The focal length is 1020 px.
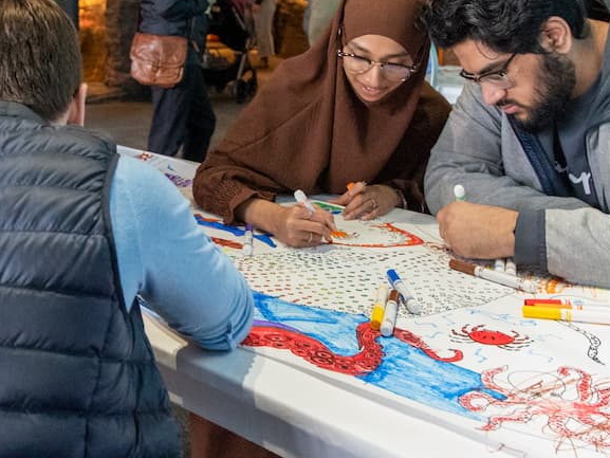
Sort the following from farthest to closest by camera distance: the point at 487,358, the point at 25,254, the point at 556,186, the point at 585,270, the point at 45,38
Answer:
1. the point at 556,186
2. the point at 585,270
3. the point at 487,358
4. the point at 45,38
5. the point at 25,254

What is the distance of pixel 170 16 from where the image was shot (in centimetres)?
539

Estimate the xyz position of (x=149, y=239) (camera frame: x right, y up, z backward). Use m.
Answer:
(-0.18, -0.01, -1.19)

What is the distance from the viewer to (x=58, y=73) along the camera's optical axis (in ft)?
4.30

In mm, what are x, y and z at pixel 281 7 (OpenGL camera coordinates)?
(-301, 2850, -13096)

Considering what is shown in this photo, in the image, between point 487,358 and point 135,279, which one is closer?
point 135,279

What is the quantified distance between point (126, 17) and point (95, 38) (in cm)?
49

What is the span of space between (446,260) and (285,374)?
67 cm

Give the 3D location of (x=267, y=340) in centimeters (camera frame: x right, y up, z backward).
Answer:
(-6, -17, -157)

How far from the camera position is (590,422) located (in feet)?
4.33

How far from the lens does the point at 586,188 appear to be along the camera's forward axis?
2086 millimetres

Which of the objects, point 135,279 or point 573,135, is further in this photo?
point 573,135

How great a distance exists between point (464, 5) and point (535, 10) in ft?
0.41

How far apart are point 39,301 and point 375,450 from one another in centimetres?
47

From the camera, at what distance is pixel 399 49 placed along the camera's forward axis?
2.36 meters

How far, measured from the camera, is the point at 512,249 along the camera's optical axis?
6.27 feet

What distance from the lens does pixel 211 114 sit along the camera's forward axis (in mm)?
5790

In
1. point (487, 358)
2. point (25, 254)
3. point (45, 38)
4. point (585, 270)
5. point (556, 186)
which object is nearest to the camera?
point (25, 254)

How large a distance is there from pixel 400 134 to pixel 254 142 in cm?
35

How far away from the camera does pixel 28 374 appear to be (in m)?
1.00

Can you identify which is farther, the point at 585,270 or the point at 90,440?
the point at 585,270

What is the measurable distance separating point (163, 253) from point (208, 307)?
0.60 feet

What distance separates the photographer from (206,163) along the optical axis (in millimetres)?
2445
